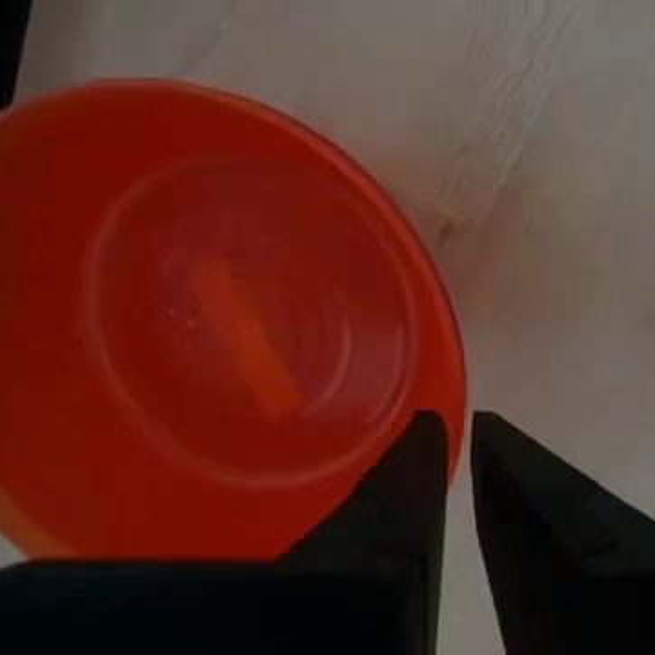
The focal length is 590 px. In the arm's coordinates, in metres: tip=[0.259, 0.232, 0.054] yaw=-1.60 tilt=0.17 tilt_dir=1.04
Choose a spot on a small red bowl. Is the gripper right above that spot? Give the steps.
Small red bowl: pixel (177, 330)
Spot straight below the gripper: (477, 350)
Offset right in the picture ≈ -0.074 m
Offset up in the picture ≈ 0.009 m
Picture right, in the arm's axes = (cos(yaw), sin(yaw)) = (cos(-1.60), sin(-1.60)) = (-0.029, -1.000)
Picture up, in the arm's axes = (-sin(yaw), cos(yaw)) = (1.000, -0.029)
Move = offset right × picture right + offset up × picture up = -0.074 × (-0.029, -1.000) + 0.009 × (1.000, -0.029) = (0.011, 0.074) m
Goal = tip + move = (0.259, 0.232) + (0.011, 0.074) = (0.270, 0.306) m
Length of the move = √(0.011² + 0.074²) = 0.075 m
Lined up (within 0.02 m)? 0.075 ≥ 0.02, so no
